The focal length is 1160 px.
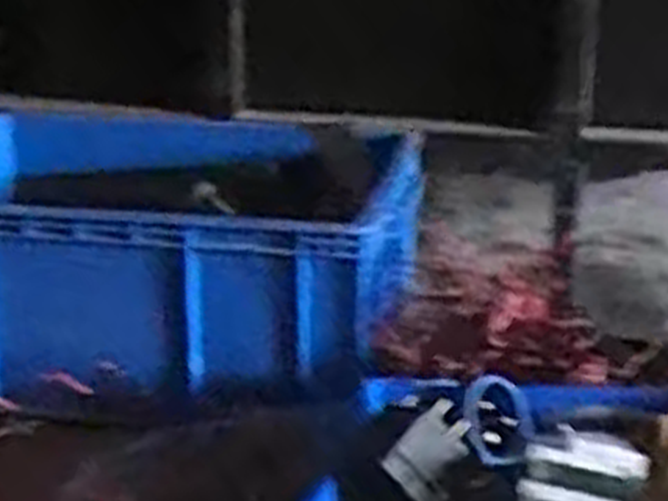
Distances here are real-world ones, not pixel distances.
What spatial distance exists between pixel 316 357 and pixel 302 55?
0.531 m

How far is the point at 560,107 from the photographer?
4.400 feet

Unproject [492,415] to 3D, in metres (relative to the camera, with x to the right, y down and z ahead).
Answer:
(0.105, 0.110, 0.777)

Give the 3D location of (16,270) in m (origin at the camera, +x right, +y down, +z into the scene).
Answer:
(-0.270, 0.017, 0.982)

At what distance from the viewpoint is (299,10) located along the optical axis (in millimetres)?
1287

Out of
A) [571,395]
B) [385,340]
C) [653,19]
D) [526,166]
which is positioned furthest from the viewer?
[526,166]

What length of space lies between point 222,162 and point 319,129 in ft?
0.356

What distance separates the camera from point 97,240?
3.198ft

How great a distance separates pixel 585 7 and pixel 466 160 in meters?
0.258

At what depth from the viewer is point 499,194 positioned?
1471 millimetres

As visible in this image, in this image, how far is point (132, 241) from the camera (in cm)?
92.0

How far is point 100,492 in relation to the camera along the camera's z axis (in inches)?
31.05

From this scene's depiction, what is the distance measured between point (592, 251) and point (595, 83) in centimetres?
34.1

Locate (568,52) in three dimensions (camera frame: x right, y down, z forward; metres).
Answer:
(0.265, -0.224, 1.311)

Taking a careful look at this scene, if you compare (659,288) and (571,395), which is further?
(659,288)

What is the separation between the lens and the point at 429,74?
1357 millimetres

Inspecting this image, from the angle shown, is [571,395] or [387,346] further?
[387,346]

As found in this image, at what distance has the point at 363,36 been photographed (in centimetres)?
132.5

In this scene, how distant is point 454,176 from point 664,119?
294 millimetres

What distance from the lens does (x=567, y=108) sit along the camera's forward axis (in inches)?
52.72

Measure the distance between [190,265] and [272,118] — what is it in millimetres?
362

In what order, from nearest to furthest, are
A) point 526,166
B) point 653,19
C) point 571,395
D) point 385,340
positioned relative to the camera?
point 571,395 → point 385,340 → point 653,19 → point 526,166

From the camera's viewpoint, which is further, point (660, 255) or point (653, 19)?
point (660, 255)
